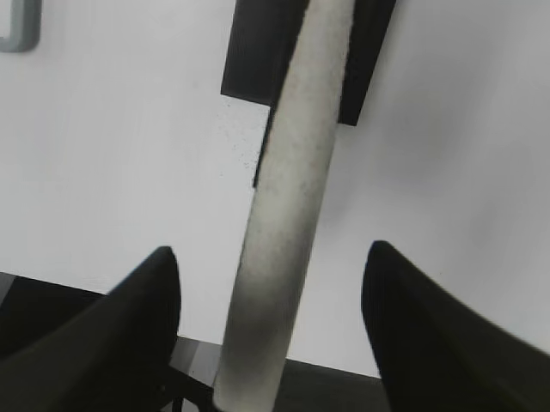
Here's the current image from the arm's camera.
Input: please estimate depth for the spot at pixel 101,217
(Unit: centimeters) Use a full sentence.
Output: Relative to the camera, the spot at pixel 101,217 sits at a depth of 27.1 cm.
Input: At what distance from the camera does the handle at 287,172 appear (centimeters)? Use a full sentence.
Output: The estimated depth of the handle at 287,172 from the camera is 9.9 cm.
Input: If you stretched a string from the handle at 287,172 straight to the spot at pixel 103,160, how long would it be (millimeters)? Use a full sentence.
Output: As the crow flies, the handle at 287,172 to the spot at pixel 103,160 is 189 mm.
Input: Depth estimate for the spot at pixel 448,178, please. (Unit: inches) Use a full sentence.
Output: Measured from the camera, the spot at pixel 448,178 is 9.8 in away.
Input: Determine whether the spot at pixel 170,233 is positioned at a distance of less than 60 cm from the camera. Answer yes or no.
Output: yes
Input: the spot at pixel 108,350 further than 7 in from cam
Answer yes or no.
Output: no
